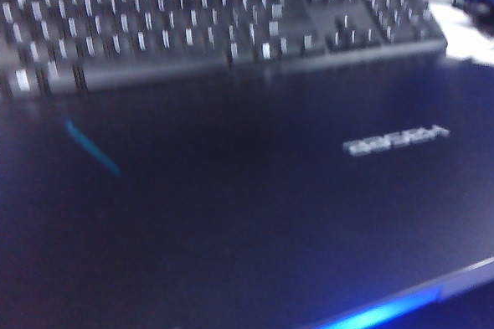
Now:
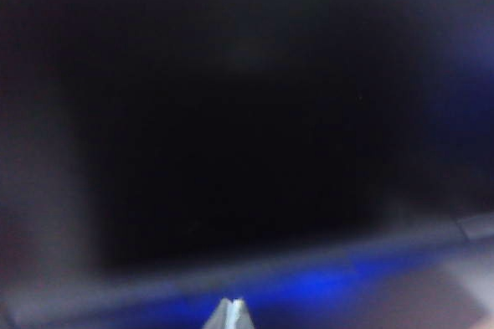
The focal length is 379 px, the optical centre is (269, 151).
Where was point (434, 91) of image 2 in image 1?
out of view
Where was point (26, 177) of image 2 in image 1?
out of view
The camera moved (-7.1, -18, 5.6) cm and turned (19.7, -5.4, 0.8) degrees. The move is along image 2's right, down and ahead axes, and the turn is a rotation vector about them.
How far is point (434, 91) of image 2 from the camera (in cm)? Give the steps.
Match in image 1: out of view, so can't triangulate
Depth by eye ≈ 27.8 cm
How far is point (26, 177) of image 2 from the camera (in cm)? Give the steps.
Match in image 1: out of view, so can't triangulate
Depth by eye ≈ 20.0 cm
